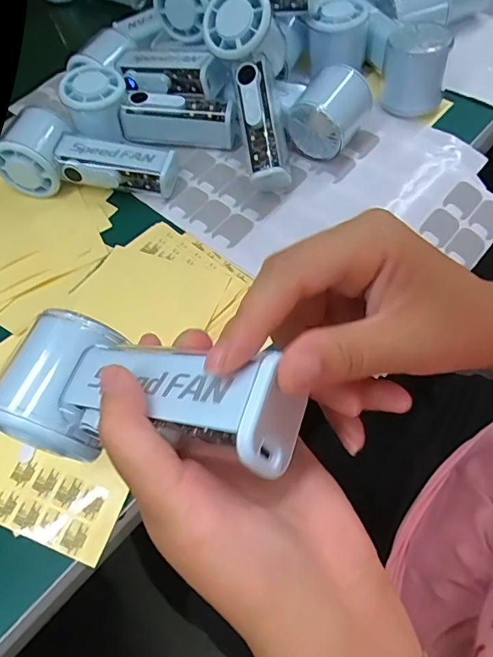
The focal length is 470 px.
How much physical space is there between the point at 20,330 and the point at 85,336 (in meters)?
0.177

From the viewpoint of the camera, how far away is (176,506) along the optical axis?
0.150 metres

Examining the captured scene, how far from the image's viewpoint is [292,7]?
1.388ft

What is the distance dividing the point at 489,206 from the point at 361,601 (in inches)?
14.00

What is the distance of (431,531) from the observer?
1.159 ft

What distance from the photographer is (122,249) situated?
0.386m

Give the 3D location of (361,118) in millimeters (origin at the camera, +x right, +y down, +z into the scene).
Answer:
(107, -195, 432)

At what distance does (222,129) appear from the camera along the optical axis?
16.36 inches

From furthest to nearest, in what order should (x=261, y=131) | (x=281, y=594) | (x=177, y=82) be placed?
1. (x=177, y=82)
2. (x=261, y=131)
3. (x=281, y=594)

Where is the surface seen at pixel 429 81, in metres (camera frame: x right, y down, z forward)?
(0.168, -0.226, 0.427)

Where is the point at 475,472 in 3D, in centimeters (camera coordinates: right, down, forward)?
(16.9, 10.6, 34.4)

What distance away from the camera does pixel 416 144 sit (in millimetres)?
422

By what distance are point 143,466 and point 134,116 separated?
0.360 m

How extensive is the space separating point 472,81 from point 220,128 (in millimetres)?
365

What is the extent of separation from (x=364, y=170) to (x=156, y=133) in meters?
0.194

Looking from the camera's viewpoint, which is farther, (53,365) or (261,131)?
(261,131)

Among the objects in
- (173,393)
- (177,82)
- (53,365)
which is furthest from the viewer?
(177,82)

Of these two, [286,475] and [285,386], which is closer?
[285,386]

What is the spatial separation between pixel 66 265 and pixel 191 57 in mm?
217

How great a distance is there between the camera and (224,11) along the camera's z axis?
0.370 metres

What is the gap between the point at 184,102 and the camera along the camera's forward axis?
0.414 metres

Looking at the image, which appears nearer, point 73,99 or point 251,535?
point 251,535

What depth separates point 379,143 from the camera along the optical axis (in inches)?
16.72
